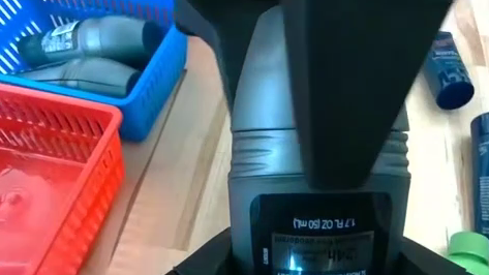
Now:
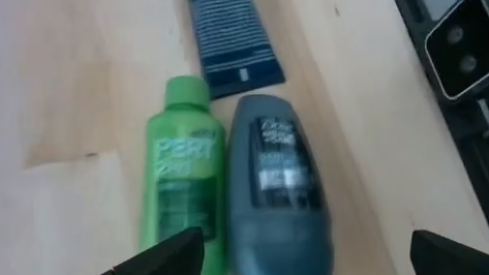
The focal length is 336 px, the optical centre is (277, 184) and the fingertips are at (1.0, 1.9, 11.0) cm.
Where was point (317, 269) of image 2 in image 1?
out of view
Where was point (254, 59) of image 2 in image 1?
out of view
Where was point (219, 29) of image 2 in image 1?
out of view
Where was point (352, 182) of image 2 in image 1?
out of view
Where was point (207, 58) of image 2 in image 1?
[486, 221]
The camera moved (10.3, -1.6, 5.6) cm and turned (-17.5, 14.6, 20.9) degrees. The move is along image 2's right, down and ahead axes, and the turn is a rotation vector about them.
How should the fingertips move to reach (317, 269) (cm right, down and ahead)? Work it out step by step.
Match in image 1: out of view, so can't triangulate
Depth: about 13.0 cm
Right of the camera = (x - centre x) * depth / focal length = (317 - 277) * 13.0 / 336 = 1.5 cm
Down from the camera = (y - centre y) * depth / focal length = (269 - 184) * 13.0 / 336 = 3.3 cm
Offset = (right, down, depth) - fingertips = (1.5, 3.3, 13.0) - (1.0, 1.9, 11.0) = (0.5, 1.4, 2.0) cm
Between the fingers? no
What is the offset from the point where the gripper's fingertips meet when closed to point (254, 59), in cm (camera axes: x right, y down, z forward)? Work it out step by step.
Match in image 1: out of view, so can't triangulate
Depth: about 18.6 cm
Right of the camera = (x - centre x) * depth / focal length = (254 - 277) * 18.6 / 336 = -1.3 cm
Down from the camera = (y - centre y) * depth / focal length = (59 - 184) * 18.6 / 336 = -6.9 cm
Offset = (right, down, depth) - fingertips = (-1.3, -6.9, 18.6) - (1.0, 1.9, 11.0) = (-2.3, -8.8, 7.6) cm
Between the fingers? no
